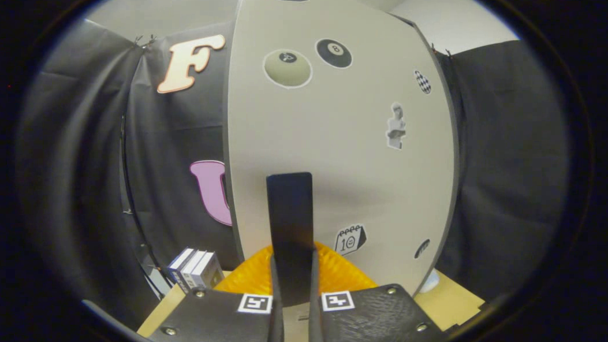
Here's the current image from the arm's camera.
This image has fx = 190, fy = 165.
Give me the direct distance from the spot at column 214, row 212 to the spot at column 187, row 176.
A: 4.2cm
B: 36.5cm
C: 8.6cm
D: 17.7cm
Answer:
D
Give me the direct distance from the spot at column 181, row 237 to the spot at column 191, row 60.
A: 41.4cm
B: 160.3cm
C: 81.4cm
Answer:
C
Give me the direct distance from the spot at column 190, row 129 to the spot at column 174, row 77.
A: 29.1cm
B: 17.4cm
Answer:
A
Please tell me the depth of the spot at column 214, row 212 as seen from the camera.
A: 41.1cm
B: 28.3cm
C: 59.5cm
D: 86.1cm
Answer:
C
